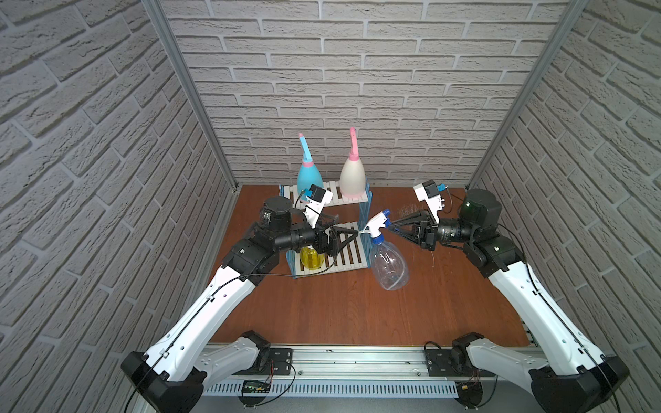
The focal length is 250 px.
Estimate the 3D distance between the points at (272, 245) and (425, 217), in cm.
33.5
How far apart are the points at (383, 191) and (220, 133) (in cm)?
77.0
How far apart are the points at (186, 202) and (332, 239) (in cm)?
64.8
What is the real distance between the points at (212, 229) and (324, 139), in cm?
62.3
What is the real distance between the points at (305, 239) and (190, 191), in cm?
60.9
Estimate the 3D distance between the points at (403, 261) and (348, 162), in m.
0.319
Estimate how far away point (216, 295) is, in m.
0.432
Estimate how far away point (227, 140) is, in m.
1.076
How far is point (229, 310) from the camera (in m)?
0.448
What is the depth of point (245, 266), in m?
0.460
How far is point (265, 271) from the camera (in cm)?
48.0
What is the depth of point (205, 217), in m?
1.027
